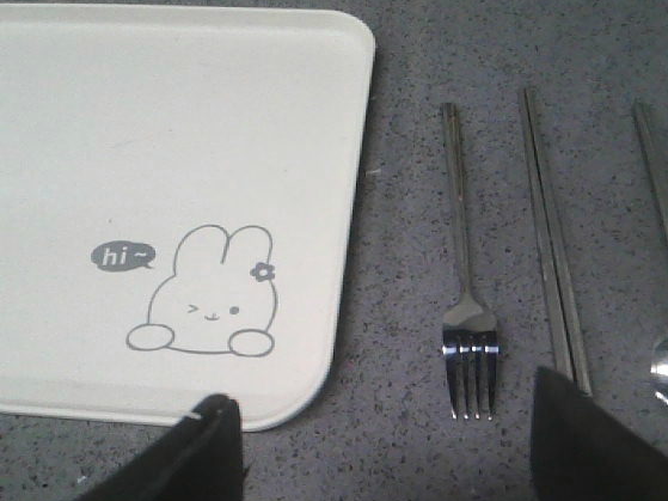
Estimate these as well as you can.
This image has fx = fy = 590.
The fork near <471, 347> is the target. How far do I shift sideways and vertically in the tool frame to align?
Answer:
3.7 centimeters to the right, then 5.3 centimeters down
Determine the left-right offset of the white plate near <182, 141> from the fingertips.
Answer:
11.6 centimeters to the left
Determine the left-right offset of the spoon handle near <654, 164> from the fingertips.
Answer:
14.0 centimeters to the right
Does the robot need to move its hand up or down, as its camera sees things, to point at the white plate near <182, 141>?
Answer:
up
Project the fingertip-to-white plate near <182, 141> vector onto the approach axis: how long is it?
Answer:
about 24.0 centimeters
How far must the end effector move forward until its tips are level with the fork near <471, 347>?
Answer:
about 13.5 centimeters
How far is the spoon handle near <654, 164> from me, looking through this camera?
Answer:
about 31.1 centimeters
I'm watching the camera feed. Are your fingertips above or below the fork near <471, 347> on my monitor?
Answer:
below
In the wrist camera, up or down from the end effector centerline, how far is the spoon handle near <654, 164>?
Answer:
1.4 centimeters up
